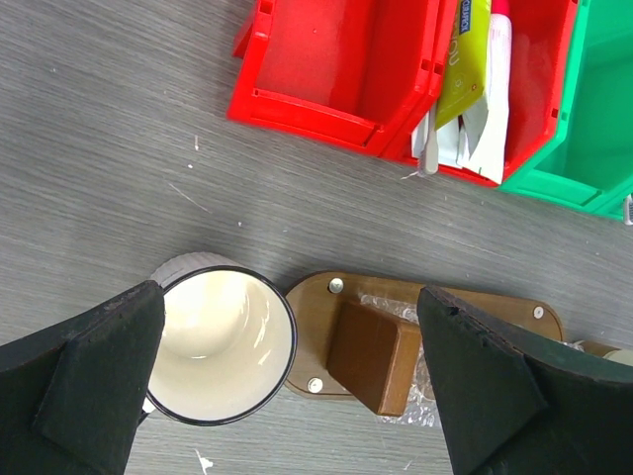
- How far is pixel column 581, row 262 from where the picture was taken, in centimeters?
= 47.3
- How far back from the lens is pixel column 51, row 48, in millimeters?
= 270
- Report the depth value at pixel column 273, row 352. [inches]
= 10.0
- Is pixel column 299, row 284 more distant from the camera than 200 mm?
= yes
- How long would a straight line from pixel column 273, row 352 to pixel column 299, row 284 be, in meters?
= 0.075
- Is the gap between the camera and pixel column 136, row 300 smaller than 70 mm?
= no
